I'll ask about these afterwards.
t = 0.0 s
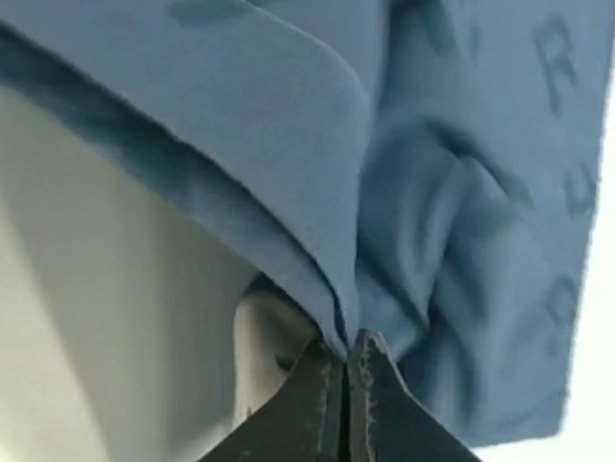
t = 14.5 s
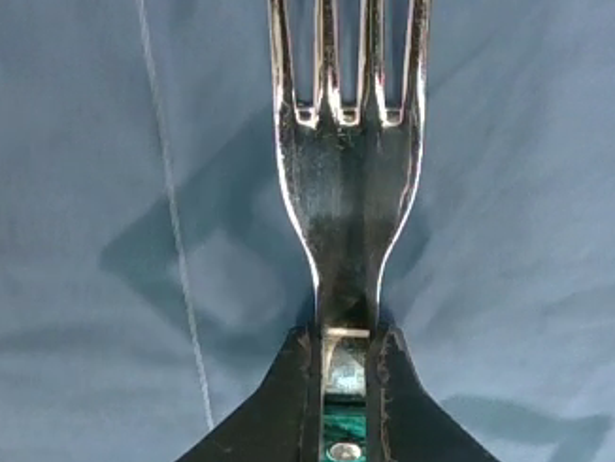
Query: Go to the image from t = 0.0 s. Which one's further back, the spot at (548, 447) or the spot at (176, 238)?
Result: I'd go with the spot at (548, 447).
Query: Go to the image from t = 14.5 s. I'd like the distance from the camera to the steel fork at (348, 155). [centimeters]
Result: Estimated at 11.3 centimetres.
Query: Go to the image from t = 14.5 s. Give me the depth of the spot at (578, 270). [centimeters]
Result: Somewhere near 13.5 centimetres.
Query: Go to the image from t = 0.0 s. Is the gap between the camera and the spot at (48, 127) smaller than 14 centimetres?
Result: no
